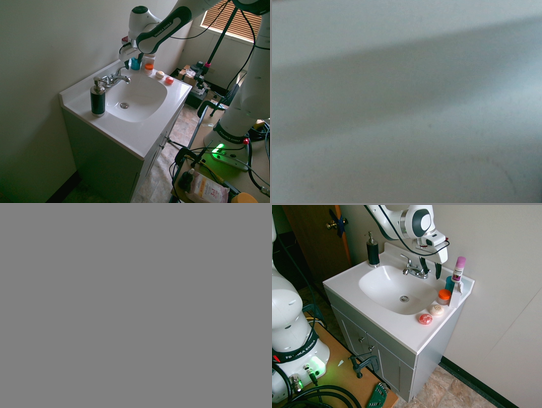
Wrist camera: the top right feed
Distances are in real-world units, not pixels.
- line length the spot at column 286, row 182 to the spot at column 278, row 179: 0.003 m
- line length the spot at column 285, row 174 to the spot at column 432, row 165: 0.060 m
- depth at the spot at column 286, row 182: 0.234 m
